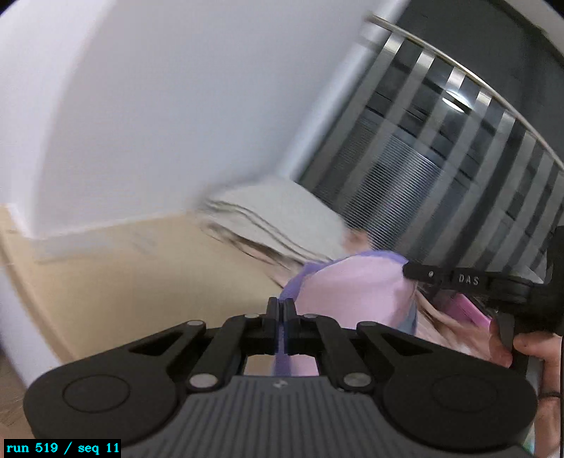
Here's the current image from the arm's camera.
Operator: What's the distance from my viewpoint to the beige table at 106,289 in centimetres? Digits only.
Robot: 19.8
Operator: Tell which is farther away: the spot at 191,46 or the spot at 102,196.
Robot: spot at 102,196
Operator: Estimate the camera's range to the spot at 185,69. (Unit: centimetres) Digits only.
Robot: 26.2
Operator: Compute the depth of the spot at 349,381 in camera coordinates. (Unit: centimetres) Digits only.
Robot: 5.9
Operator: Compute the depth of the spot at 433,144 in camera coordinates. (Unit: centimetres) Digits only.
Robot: 76.7
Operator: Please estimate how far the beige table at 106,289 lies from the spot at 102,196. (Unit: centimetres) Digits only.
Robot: 14.5
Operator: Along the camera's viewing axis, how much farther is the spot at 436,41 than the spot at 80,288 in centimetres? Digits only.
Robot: 45.9
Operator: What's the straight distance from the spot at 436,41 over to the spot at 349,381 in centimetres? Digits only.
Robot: 111.8
